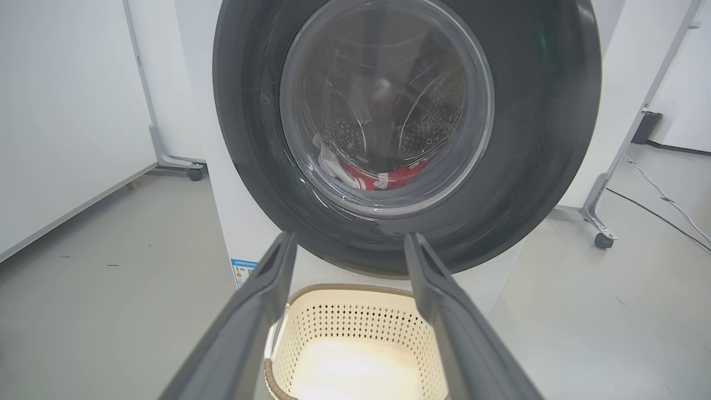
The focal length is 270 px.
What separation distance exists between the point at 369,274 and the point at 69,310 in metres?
0.726

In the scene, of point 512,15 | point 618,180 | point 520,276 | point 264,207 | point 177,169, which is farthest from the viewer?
point 618,180

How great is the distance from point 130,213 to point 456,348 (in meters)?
1.258

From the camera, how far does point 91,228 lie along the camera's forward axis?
2.912ft

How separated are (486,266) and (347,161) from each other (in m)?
0.336

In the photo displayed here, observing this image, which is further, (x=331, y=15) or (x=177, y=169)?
(x=177, y=169)

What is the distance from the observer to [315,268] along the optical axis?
573 mm

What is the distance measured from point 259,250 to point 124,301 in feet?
1.310

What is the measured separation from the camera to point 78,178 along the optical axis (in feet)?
2.797

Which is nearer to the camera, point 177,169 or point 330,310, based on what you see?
point 330,310

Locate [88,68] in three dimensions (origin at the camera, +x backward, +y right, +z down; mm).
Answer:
(-819, -855, -478)

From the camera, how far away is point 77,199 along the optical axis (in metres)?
0.861

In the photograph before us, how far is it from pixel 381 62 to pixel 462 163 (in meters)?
0.199

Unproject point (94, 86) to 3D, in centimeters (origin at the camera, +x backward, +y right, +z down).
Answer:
(-85.3, -86.3, -43.3)

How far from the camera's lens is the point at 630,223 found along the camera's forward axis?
1178 mm

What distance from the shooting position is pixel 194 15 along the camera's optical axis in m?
0.365

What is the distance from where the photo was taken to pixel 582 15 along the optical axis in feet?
0.725

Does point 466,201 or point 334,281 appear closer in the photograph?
point 466,201

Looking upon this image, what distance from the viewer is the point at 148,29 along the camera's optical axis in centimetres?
93.8

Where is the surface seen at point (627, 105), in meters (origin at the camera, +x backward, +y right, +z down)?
(-0.846, 0.896, -0.370)

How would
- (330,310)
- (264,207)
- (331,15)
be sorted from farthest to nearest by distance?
(330,310), (264,207), (331,15)

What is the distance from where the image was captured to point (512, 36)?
0.314 meters

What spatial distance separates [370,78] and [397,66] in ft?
0.148
